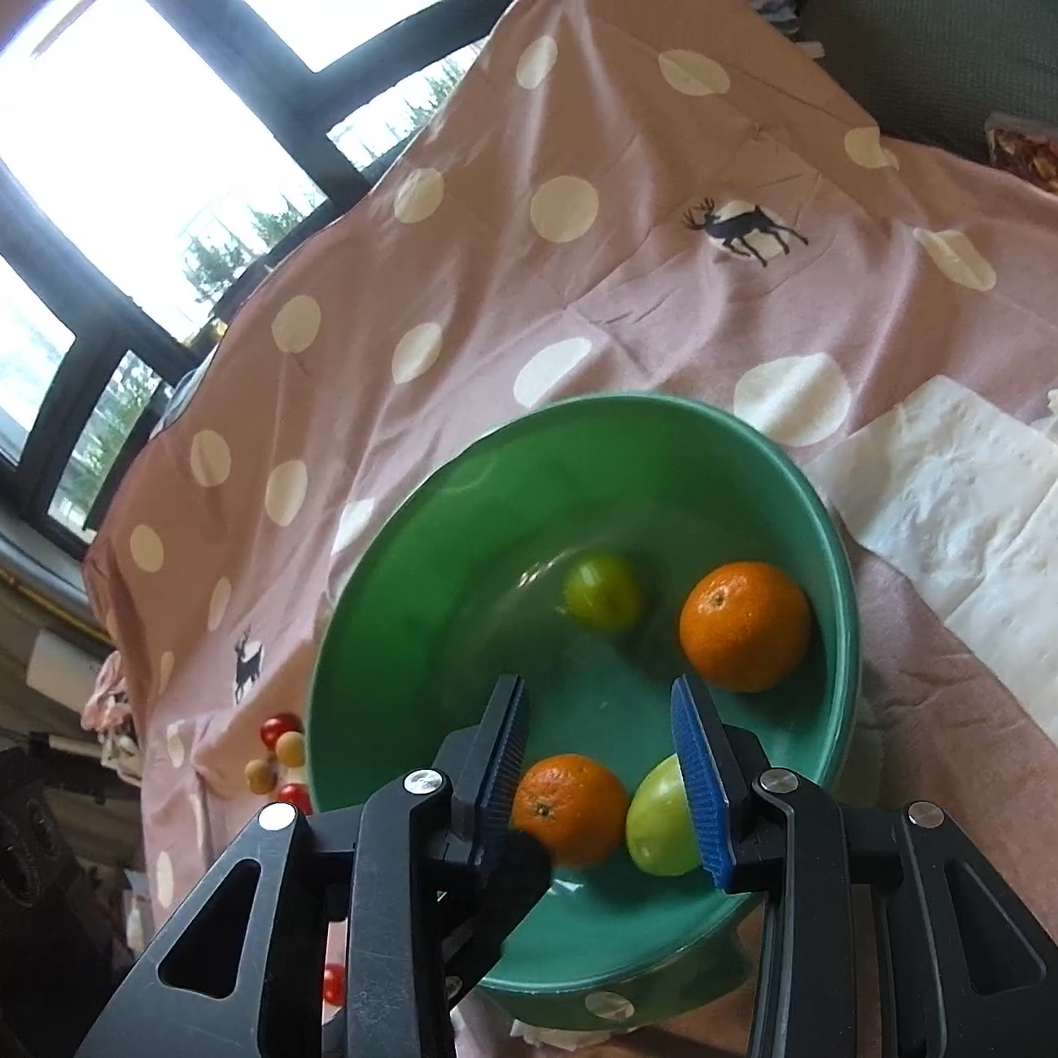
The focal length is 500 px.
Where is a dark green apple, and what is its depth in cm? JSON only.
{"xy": [602, 592], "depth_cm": 19.8}
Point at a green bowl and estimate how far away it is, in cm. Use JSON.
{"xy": [338, 676], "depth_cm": 19.0}
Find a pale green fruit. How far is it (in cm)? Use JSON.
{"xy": [659, 823], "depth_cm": 13.8}
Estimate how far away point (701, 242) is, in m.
0.34
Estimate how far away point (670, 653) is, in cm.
20.0
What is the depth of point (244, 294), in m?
0.88
